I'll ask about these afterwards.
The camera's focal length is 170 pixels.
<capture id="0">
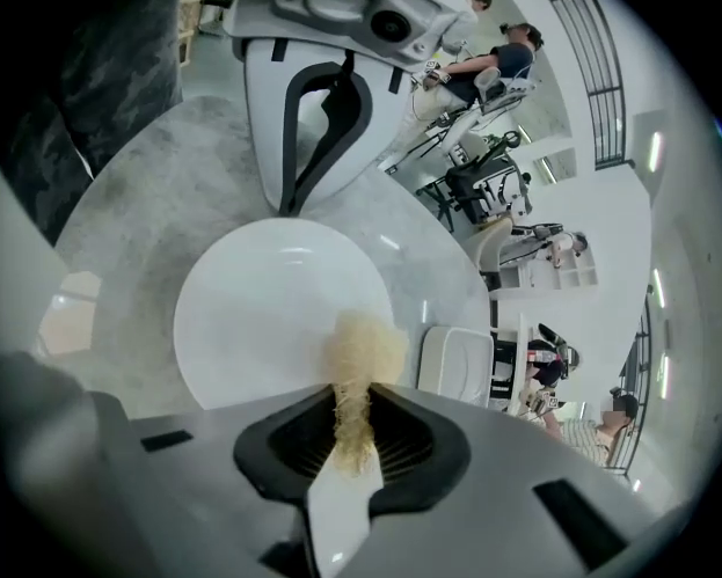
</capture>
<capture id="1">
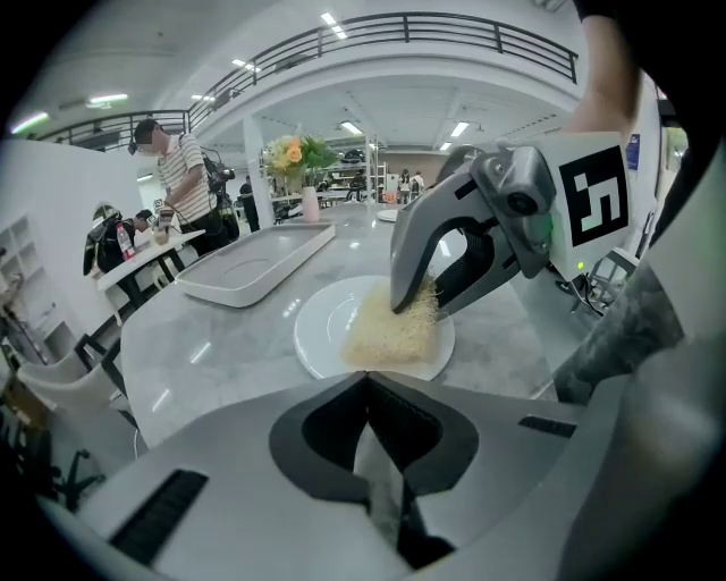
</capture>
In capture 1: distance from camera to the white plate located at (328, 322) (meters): 0.171
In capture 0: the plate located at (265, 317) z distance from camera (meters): 0.101
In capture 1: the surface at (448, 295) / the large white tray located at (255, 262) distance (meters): 0.325
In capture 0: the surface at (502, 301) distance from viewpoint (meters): 2.687
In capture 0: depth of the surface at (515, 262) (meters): 2.379
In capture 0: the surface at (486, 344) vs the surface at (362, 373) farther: surface at (486, 344)
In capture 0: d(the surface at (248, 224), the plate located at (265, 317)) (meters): 0.065
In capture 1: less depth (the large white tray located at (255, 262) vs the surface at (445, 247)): large white tray located at (255, 262)
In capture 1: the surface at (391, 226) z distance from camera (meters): 0.493
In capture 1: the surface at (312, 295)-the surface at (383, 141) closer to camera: surface at (312, 295)
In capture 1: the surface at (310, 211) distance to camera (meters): 0.564
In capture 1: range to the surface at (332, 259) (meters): 0.315
